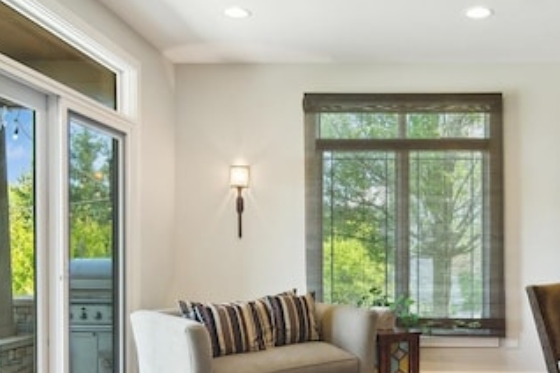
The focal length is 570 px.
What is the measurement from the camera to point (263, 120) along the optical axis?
16.1 ft

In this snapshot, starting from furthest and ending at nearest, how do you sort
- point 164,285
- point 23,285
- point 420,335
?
point 164,285
point 420,335
point 23,285

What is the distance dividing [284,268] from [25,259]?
6.45ft

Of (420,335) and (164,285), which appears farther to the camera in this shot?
(164,285)

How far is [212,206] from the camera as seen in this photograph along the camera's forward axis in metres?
4.92

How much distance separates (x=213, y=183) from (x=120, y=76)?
1.06 meters

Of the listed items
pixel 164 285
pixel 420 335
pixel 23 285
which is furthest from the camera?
pixel 164 285

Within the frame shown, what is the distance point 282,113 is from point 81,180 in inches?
68.2

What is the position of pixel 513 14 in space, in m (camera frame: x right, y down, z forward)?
(1.52, -1.11, 3.65)

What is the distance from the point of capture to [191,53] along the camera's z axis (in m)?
4.83

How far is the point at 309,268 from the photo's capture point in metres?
4.62

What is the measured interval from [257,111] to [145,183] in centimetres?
111

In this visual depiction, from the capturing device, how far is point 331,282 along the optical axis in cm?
461

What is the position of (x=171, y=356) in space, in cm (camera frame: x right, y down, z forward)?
(-62, 101, 345)

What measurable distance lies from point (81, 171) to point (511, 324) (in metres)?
3.29

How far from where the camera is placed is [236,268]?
4.81m

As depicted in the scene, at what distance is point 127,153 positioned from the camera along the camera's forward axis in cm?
430

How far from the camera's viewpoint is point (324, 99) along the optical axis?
476 centimetres

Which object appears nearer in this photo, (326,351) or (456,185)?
(326,351)

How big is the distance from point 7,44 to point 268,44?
1792 mm

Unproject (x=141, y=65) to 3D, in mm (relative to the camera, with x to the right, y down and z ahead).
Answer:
(-951, -841, 4513)

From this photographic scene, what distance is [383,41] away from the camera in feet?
14.0

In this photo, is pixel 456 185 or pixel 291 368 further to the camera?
pixel 456 185
